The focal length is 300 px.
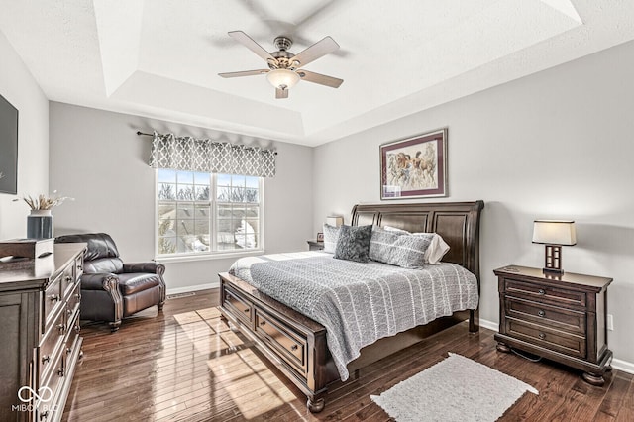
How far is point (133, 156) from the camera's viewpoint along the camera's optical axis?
4426 millimetres

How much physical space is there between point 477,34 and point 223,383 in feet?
12.2

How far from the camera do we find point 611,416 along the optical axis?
1.93 metres

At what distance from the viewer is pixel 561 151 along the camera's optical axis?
2.87 m

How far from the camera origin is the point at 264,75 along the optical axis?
3.85 m

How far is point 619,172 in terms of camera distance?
2.54 meters

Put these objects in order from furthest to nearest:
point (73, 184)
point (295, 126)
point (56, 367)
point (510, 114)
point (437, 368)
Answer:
point (295, 126) → point (73, 184) → point (510, 114) → point (437, 368) → point (56, 367)

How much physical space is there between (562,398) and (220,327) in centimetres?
311

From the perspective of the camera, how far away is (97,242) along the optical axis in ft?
12.4

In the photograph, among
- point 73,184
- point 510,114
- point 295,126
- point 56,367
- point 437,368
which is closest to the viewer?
point 56,367

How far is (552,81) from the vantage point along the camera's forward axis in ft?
9.61

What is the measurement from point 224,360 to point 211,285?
8.55 feet

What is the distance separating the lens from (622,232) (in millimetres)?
2520

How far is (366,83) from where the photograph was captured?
12.8 feet

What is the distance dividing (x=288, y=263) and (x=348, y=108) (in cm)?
245

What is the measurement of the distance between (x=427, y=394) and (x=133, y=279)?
3266 mm

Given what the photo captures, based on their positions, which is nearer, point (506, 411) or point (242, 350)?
point (506, 411)

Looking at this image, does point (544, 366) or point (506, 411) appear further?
point (544, 366)

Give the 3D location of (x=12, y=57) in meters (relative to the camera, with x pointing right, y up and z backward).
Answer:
(-2.59, 1.30, -2.54)

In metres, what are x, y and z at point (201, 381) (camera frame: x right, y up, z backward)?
(-0.90, -1.33, -2.33)

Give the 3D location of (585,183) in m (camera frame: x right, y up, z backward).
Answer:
(2.44, 0.25, -2.72)

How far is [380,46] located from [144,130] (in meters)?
3.57

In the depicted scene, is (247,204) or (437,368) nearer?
(437,368)
